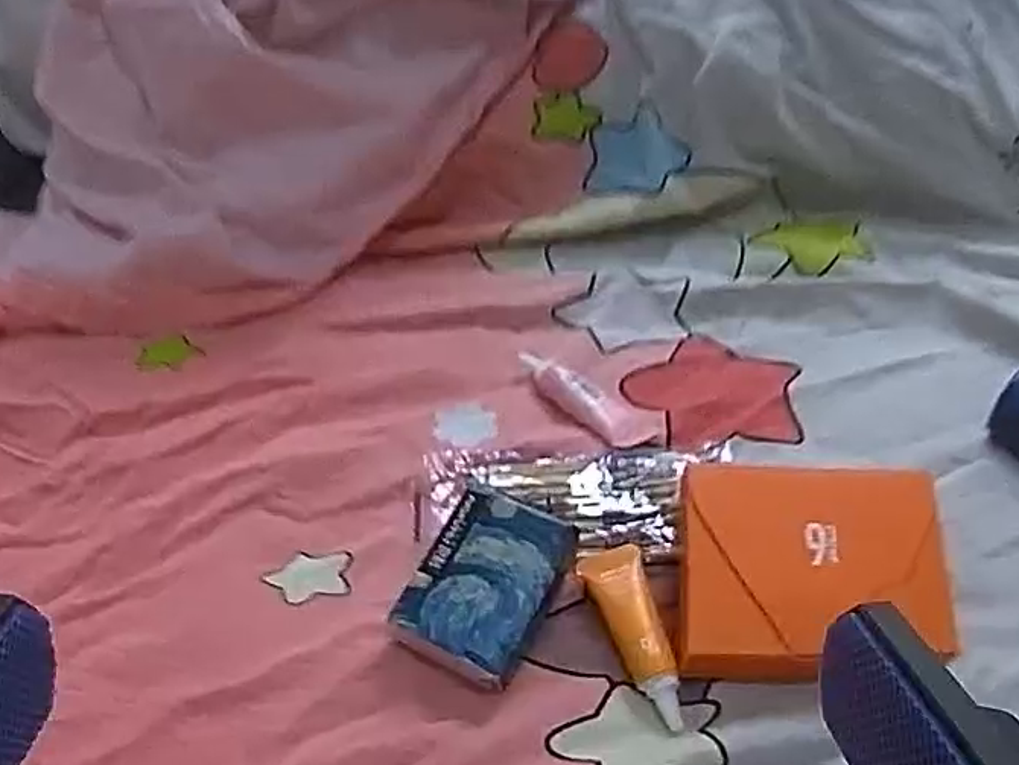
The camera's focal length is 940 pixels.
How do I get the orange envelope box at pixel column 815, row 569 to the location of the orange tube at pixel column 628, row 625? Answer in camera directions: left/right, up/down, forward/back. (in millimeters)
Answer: left 65, down 20 and forward 10
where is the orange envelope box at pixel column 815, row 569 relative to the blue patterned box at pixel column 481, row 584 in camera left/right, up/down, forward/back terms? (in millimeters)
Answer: right 116, up 4 and back 14
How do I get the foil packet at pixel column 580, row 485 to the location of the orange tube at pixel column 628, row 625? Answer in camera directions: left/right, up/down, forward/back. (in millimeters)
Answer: right 10, down 41 and back 56
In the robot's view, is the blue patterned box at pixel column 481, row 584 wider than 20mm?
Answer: yes
